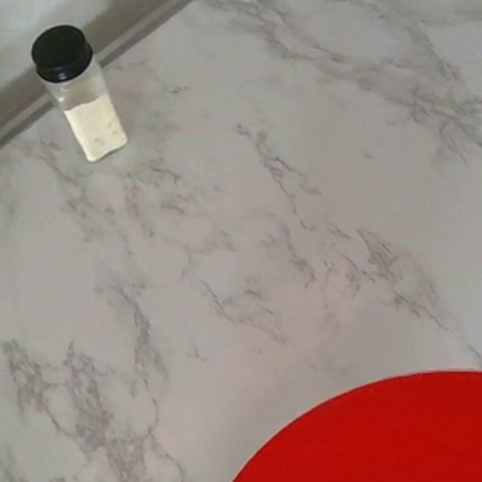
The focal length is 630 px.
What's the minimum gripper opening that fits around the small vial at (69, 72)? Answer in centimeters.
4.1 centimeters.

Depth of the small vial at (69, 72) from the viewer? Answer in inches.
17.8 inches.

